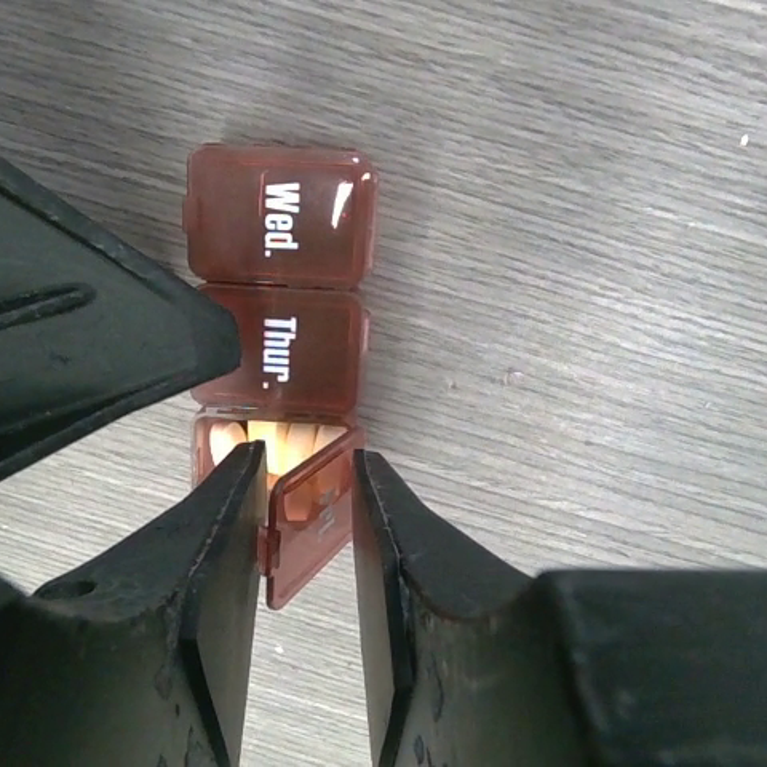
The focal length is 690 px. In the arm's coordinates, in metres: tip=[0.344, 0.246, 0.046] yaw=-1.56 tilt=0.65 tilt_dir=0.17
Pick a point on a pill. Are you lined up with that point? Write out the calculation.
Pill: pixel (226, 432)
Where the gripper would land, going straight down: (303, 463)
Gap right in the picture: about -0.019 m
Gap up in the picture: about 0.004 m
Picture right, in the arm's axes = (cos(yaw), sin(yaw)) = (cos(-1.56), sin(-1.56)) = (0.011, -1.000)
Picture up, in the arm's axes = (-sin(yaw), cos(yaw)) = (1.000, 0.011)
Move = gap right * picture right + gap up * picture up = -0.019 * (0.011, -1.000) + 0.004 * (1.000, 0.011) = (0.004, 0.019) m
New position = tip + move = (0.344, 0.246) + (0.004, 0.019) = (0.348, 0.265) m
Distance to move = sqrt(0.004^2 + 0.019^2) = 0.019 m
Lined up (within 0.02 m)? 0.019 < 0.02, so yes
